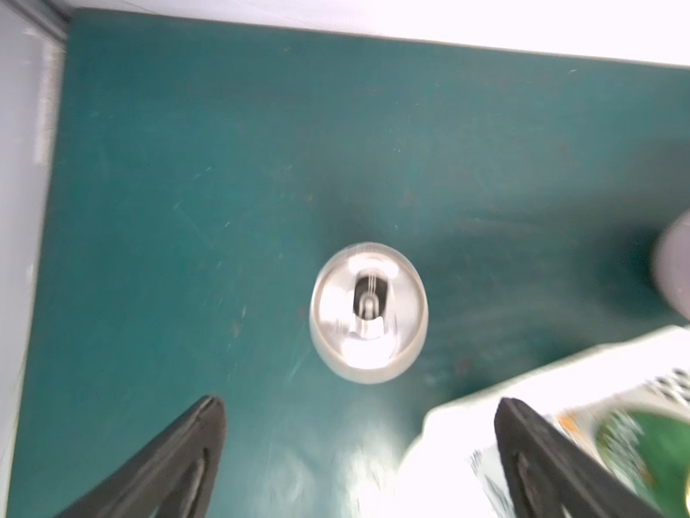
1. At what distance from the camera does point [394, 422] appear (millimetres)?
The depth is 274 mm.
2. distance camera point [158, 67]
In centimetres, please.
29.7 cm or so.
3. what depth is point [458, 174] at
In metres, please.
Roughly 0.279 m from the viewpoint.
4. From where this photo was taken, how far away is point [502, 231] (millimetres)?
Point [502, 231] sits about 275 mm away.
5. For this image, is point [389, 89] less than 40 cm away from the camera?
Yes.
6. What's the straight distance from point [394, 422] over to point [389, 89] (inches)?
Just about 12.0 in.
